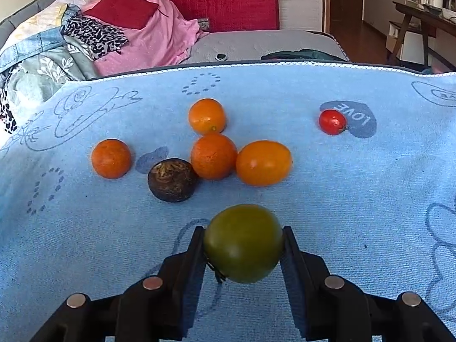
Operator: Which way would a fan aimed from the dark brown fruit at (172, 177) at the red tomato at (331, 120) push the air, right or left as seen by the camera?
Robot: Right
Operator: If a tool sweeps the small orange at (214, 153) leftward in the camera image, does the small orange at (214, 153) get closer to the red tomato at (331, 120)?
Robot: No
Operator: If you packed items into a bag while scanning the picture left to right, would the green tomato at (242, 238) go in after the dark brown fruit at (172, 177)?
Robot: Yes
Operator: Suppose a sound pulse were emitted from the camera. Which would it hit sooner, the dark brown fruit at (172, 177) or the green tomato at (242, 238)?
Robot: The green tomato
